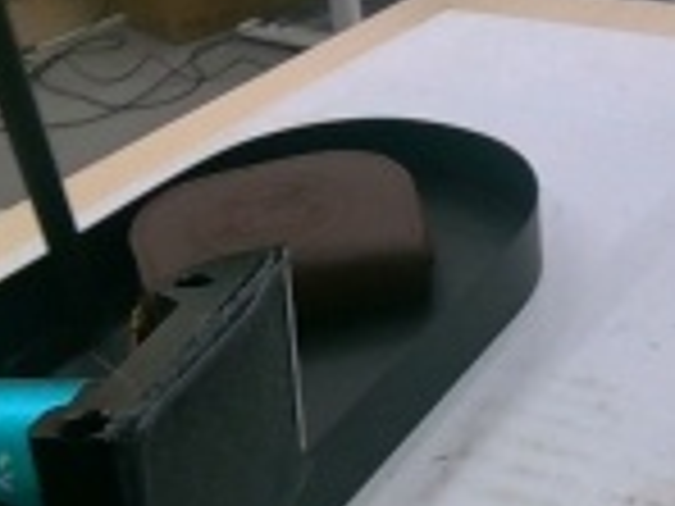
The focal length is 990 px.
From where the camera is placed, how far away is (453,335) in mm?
319

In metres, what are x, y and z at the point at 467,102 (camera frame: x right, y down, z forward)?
(0.070, -0.080, 0.528)

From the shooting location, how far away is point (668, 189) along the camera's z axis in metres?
0.416

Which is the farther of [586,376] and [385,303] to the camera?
[385,303]

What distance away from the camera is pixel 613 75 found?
534mm

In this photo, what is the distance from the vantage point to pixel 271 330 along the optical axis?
0.327 ft

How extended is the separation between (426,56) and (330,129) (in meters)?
0.167

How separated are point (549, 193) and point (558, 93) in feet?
0.369

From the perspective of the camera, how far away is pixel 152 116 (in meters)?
2.311

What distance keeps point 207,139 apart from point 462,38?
173mm

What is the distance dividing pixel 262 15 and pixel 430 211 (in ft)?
8.065

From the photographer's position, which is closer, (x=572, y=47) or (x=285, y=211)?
(x=285, y=211)

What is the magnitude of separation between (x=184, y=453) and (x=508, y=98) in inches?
18.36

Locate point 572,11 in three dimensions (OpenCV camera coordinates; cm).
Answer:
(15.6, -16.1, 64.8)

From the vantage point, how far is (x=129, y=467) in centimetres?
7.4

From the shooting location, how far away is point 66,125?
2.325 metres

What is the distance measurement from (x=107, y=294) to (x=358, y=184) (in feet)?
0.339

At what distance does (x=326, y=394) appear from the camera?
33.6 cm

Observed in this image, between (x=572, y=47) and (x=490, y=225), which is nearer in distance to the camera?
(x=490, y=225)

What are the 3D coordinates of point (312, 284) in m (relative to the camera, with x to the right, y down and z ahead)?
(-0.007, 0.012, 0.361)

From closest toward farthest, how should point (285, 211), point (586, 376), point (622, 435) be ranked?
point (622, 435), point (586, 376), point (285, 211)

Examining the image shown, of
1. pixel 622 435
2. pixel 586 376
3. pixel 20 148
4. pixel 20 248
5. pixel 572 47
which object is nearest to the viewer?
pixel 622 435

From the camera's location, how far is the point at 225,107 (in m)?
0.586
